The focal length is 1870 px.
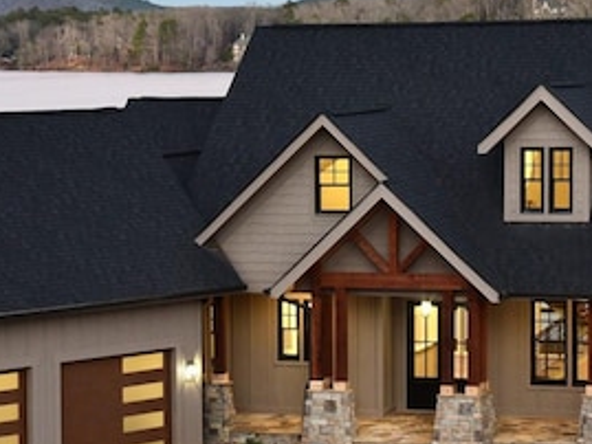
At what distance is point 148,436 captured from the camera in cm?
2674

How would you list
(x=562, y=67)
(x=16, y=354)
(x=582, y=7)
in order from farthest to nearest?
(x=582, y=7) > (x=562, y=67) > (x=16, y=354)

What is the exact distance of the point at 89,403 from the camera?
1017 inches

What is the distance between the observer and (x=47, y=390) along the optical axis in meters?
25.2

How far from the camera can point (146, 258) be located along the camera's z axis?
88.4 ft

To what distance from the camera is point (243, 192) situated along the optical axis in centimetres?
2797

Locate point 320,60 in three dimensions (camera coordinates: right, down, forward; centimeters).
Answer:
(41, -270, 3138)

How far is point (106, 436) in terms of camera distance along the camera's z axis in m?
26.1

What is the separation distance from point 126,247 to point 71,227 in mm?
844

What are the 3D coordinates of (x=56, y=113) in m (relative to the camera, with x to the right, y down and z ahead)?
(-3.63, -1.64, 28.52)

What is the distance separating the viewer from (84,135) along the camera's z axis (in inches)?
1134

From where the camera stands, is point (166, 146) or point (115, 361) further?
point (166, 146)

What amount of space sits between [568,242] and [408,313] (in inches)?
110

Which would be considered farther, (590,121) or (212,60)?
(212,60)

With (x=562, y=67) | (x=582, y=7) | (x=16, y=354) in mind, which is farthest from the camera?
(x=582, y=7)

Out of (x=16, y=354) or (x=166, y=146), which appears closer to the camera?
(x=16, y=354)

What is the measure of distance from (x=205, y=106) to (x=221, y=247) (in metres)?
5.28

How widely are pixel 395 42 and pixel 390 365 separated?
592 cm

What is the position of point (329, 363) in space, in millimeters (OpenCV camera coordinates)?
(481, 2068, 27248)

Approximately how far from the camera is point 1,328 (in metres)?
24.6

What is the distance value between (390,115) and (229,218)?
3.18m

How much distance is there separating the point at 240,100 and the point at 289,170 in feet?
11.1

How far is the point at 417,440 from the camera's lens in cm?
2686
